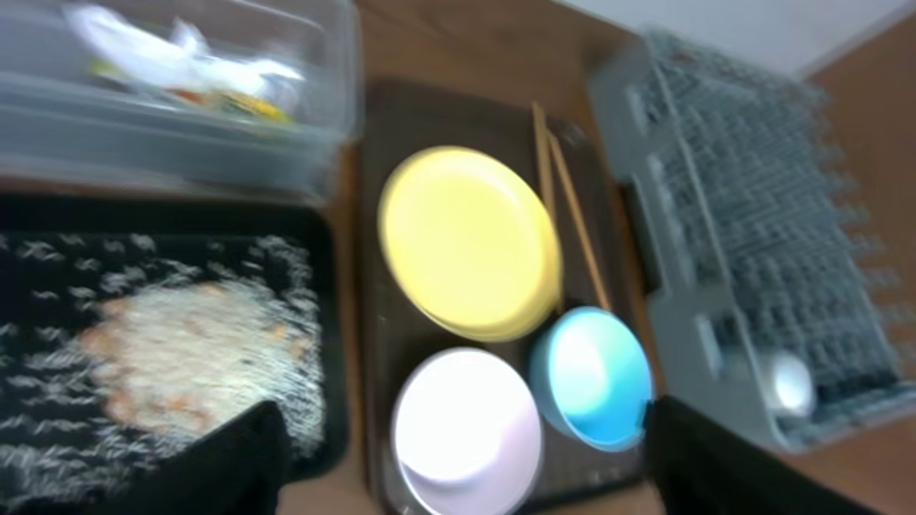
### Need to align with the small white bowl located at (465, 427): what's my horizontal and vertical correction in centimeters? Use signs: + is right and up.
[+0, -21]

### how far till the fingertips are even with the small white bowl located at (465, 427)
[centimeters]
20

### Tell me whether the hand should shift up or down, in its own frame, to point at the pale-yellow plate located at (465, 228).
down

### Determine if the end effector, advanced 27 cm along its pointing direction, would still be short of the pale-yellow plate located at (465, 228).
yes

